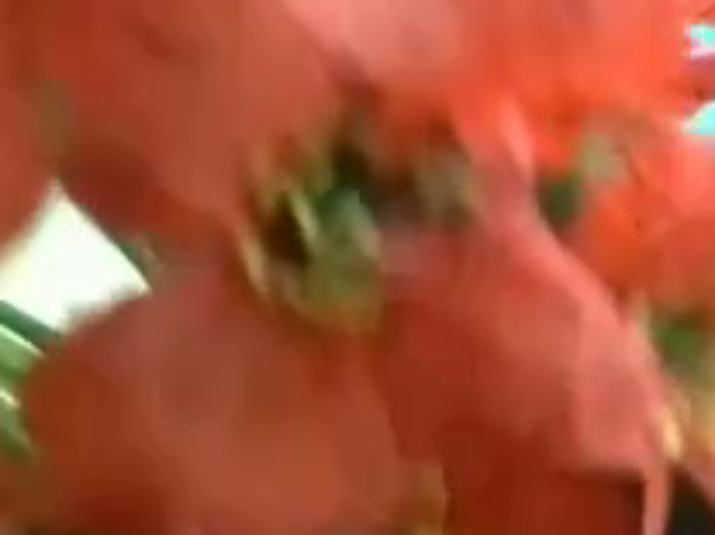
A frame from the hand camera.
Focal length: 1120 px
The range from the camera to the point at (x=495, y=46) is 7.2 cm.
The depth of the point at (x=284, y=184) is 6.8 cm.
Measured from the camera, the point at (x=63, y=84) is 6.4 cm away.
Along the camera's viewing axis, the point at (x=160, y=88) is 6.5 cm out.
